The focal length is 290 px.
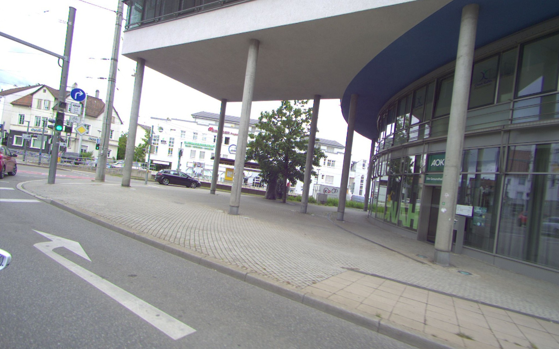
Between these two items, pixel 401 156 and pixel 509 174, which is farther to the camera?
pixel 401 156

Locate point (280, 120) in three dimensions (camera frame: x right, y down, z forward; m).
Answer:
(-0.06, -5.18, 25.10)

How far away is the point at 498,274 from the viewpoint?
763cm

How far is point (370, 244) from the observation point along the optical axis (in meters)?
9.70

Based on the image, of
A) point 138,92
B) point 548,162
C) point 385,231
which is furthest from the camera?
point 138,92

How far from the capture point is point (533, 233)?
950 cm

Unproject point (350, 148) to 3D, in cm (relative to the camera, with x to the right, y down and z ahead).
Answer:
(394, -183, 1634)

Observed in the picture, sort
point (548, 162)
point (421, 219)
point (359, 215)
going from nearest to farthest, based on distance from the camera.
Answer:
point (548, 162)
point (421, 219)
point (359, 215)

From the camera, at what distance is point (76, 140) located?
53188mm

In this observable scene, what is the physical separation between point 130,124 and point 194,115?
4157cm

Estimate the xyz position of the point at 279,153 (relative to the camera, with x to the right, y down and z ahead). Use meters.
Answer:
(-0.11, -2.28, 23.60)

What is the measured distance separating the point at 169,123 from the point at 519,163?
175 feet

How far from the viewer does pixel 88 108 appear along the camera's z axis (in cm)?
5515

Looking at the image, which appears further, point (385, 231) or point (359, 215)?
point (359, 215)

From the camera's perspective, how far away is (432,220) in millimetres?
13568

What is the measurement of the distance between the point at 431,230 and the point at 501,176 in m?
4.77

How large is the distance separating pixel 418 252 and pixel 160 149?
51888 mm

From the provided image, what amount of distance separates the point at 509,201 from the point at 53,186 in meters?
17.4

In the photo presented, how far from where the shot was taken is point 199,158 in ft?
177

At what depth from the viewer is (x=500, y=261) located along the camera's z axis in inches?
338

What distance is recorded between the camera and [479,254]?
9.21m

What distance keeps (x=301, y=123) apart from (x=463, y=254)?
1776 cm
